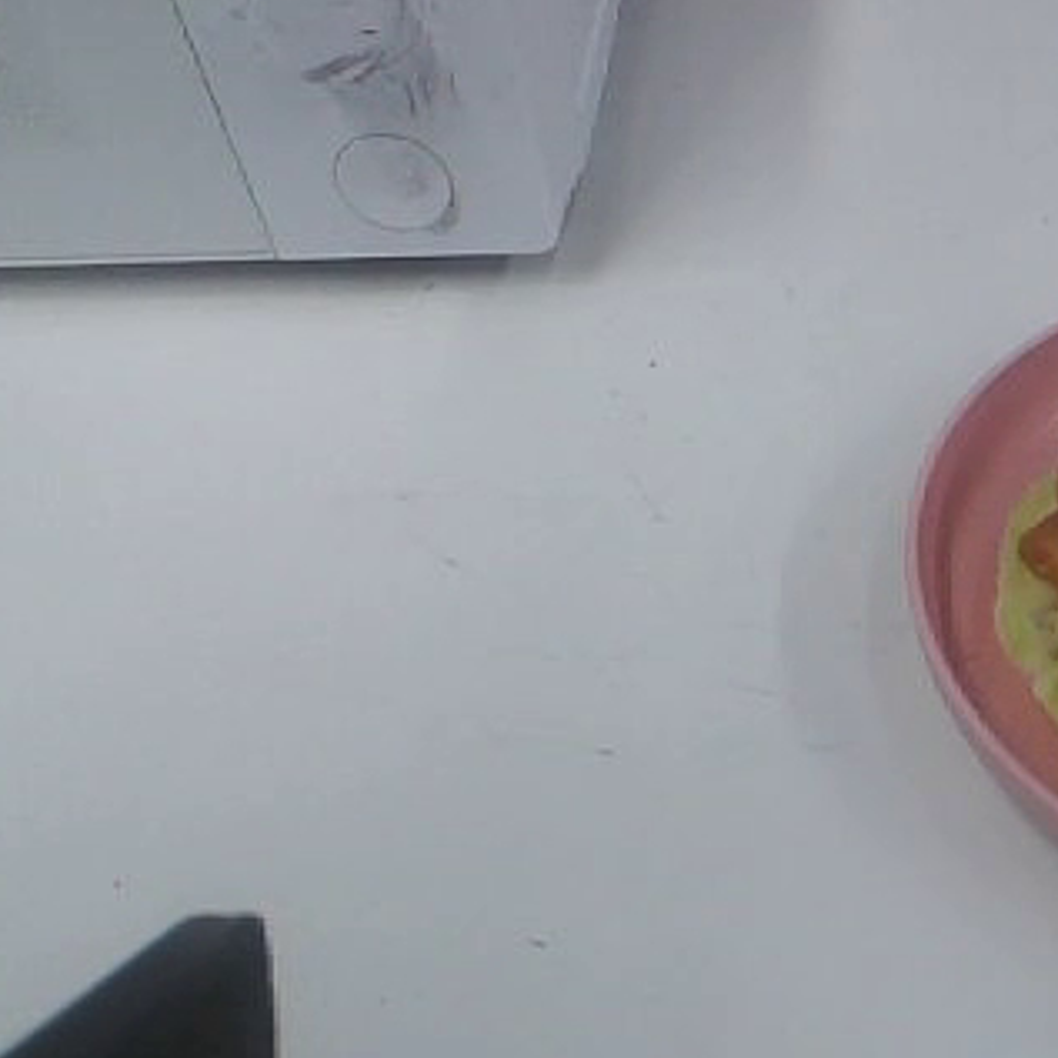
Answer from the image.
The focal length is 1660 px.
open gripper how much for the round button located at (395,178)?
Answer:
Around 36 mm.
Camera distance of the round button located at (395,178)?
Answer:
Around 509 mm.
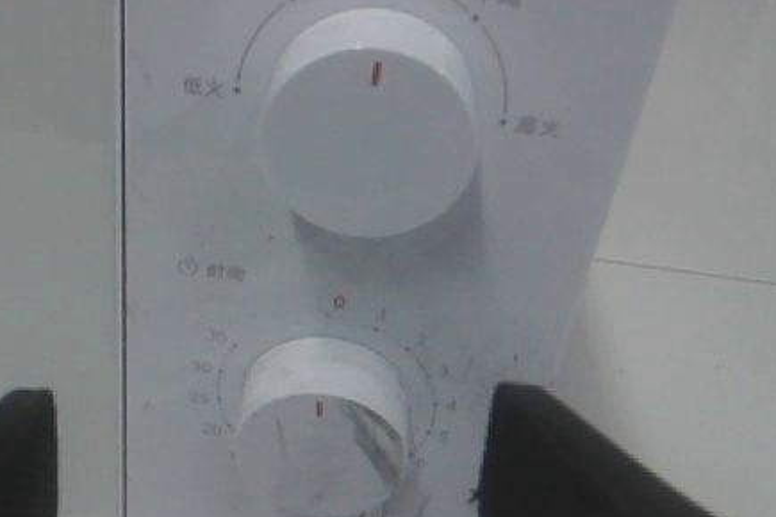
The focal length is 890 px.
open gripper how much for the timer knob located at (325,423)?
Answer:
Around 35 mm.
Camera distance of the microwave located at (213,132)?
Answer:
Around 170 mm.
